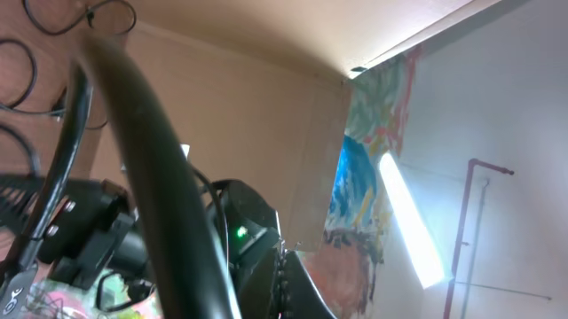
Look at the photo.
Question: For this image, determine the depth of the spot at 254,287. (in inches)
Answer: 2.6 inches

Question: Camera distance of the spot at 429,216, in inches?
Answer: 83.7 inches

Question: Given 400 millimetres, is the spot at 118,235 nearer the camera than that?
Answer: Yes

